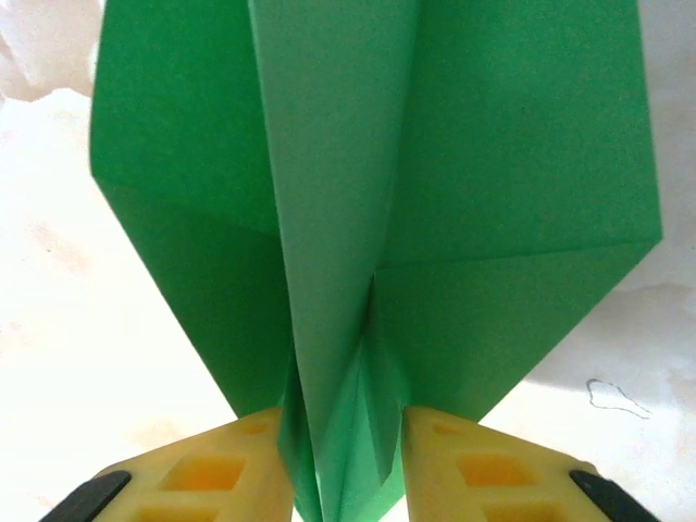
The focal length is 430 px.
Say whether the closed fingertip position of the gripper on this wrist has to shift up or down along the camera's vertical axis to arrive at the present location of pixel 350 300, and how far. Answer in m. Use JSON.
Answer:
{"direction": "up", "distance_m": 0.028}

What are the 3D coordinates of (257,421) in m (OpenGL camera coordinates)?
(-0.017, -0.030, -0.081)

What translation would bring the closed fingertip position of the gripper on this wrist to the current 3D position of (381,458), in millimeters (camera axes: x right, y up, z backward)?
(7, -11, -8)

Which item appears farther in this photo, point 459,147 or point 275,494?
point 459,147

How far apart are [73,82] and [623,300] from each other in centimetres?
13.8

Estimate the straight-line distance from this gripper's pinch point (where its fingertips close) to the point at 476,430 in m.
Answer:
0.028

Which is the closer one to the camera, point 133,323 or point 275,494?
point 275,494

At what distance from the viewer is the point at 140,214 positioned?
0.064 m

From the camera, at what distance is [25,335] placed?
134 mm

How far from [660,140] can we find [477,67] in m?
0.038

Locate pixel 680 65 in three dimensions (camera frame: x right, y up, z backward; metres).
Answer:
(0.061, 0.037, -0.078)

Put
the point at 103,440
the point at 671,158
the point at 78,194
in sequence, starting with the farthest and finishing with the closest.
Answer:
the point at 103,440
the point at 78,194
the point at 671,158

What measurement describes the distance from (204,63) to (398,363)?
0.071 metres

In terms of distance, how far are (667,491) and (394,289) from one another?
0.088m

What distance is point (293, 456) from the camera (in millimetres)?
87

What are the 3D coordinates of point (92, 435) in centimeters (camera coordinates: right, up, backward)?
(-8.6, -5.7, -14.3)

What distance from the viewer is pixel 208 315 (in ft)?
0.253

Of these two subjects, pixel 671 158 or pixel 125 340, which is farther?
pixel 125 340

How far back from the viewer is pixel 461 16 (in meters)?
0.079

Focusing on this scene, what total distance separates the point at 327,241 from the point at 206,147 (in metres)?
0.024

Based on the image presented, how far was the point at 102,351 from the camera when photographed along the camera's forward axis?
5.10 inches

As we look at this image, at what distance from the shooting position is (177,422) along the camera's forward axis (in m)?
0.133

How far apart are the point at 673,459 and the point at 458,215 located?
82mm

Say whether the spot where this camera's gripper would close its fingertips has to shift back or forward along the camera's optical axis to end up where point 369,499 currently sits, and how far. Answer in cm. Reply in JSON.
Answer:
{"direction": "forward", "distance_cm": 1.8}

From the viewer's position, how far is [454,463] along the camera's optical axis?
0.220 ft

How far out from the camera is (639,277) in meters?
0.092

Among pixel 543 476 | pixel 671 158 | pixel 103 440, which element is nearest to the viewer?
pixel 543 476
